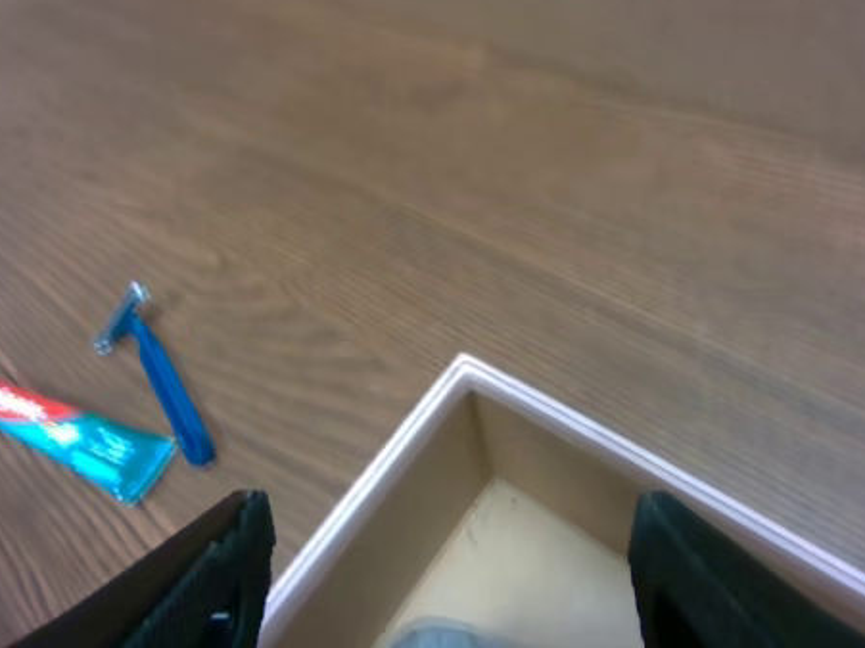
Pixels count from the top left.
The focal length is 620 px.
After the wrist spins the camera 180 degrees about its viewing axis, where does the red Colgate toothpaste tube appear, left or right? right
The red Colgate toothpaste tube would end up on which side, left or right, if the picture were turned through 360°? left
